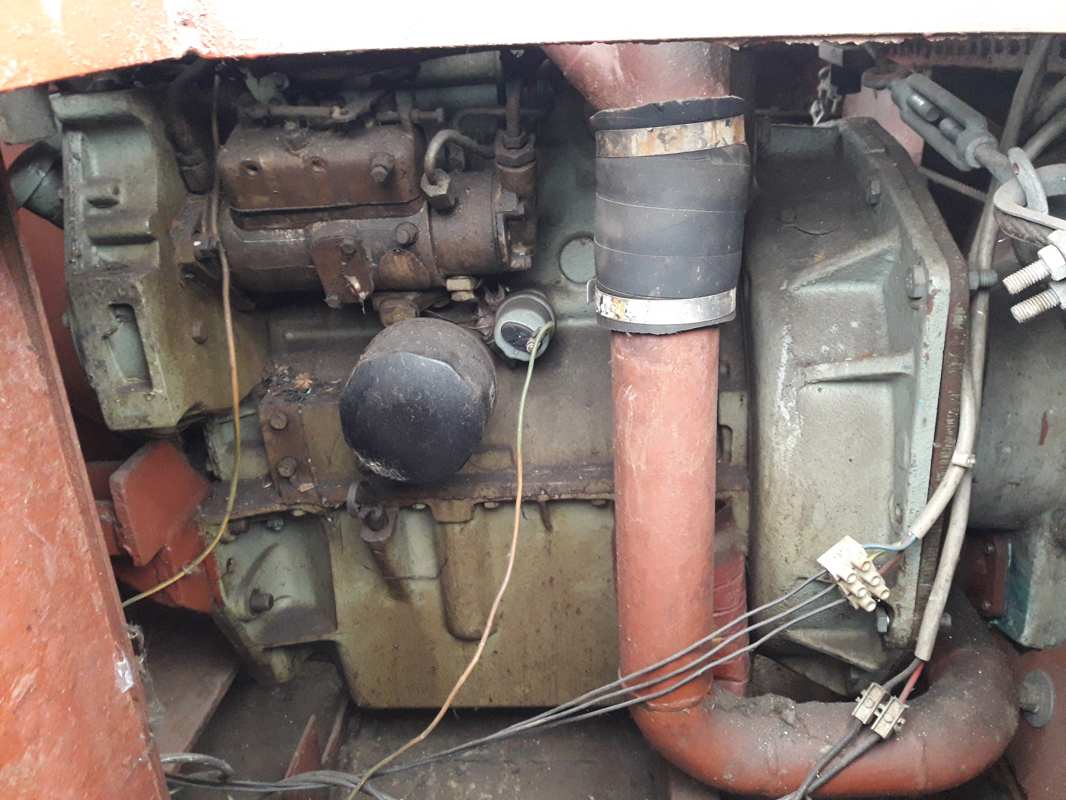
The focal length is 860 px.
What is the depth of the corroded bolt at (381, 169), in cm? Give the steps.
Opposite edges: (381, 151), (381, 184)
Physical span ≈ 2.0 cm
Span in the image = 184 - 151 = 33 px
Distance from the camera = focal length · physical span / span in the image = 860 · 2.0 / 33 = 52.1 cm
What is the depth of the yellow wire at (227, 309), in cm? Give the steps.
Opposite edges: (217, 73), (125, 605)
Physical span ≈ 37.7 cm
Span in the image = √((217 - 125)² + (605 - 73)²) = 540 px
Distance from the camera = focal length · physical span / span in the image = 860 · 37.7 / 540 = 60.0 cm
